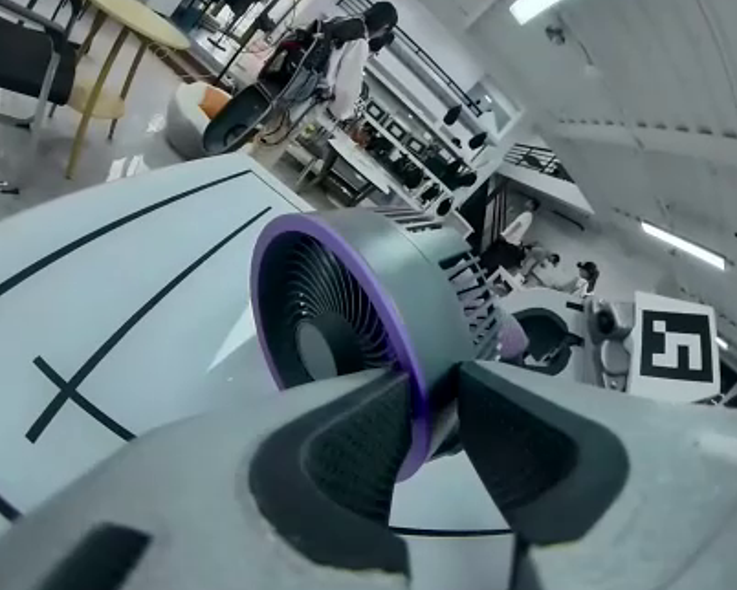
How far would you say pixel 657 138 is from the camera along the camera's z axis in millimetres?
1407

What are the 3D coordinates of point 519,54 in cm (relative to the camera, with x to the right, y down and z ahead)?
(173.4, -289.3, 218.1)

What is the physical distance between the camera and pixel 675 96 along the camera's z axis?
94.4 cm

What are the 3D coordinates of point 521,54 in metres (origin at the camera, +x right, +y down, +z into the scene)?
(1.735, -2.856, 2.145)

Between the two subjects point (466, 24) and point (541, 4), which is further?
point (466, 24)

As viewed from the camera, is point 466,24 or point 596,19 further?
point 466,24

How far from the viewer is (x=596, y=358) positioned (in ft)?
0.534

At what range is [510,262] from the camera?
376.9cm

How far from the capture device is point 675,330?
0.402 ft

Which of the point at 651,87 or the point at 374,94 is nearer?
the point at 651,87

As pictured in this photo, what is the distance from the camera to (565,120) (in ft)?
8.674

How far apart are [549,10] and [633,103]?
124.4 cm

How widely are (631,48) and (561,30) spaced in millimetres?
625

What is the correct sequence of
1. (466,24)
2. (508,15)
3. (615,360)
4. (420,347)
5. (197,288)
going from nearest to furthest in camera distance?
(420,347)
(615,360)
(197,288)
(508,15)
(466,24)

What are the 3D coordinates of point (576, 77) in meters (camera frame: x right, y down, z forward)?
(2.141, -2.245, 1.780)

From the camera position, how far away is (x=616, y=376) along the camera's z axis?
150 mm

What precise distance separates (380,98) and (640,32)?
267.8cm

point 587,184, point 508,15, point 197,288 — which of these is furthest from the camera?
point 587,184

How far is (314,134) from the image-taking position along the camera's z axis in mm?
2605

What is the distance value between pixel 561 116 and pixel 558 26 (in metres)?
1.953

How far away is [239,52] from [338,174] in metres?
1.706

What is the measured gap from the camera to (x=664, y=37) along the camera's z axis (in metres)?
0.637

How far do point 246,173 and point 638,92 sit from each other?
10.103 feet
